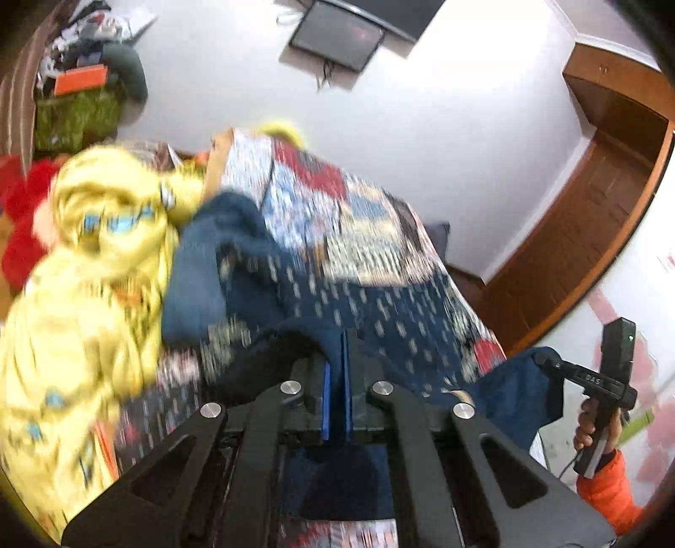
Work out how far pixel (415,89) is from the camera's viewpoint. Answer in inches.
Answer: Close to 44.0 inches.
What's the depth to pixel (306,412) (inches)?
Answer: Depth: 2.7 inches.
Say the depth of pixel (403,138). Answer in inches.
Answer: Maybe 52.1 inches.
